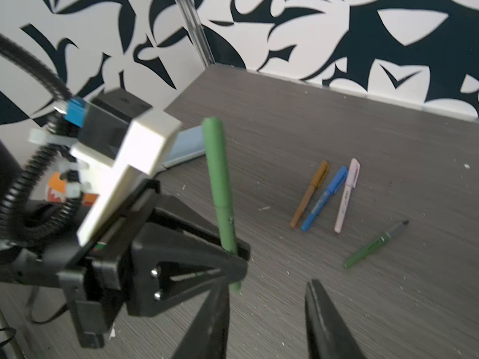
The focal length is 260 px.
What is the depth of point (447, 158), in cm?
45.7
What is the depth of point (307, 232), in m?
0.427
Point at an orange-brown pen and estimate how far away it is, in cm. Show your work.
Pixel: (321, 172)
Edge pixels: (291, 227), (327, 162)
Apparent span = √((327 - 291)² + (227 - 162)²) = 74 px
Real span ≈ 13.6 cm
Depth = focal length · real span / apparent span = 260 · 13.6 / 74 = 47.8 cm
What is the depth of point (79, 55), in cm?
58.5
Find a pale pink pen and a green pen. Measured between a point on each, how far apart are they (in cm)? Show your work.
Pale pink pen: pixel (354, 169), depth ≈ 47.3 cm
Green pen: pixel (387, 235), depth ≈ 39.0 cm
Gap across the image ≈ 9.1 cm
Depth gap = 47.3 - 39.0 = 8.3 cm
Straight-line distance = √(gap across the image² + depth gap²) = √(9.1² + 8.3²) = 12.3 cm
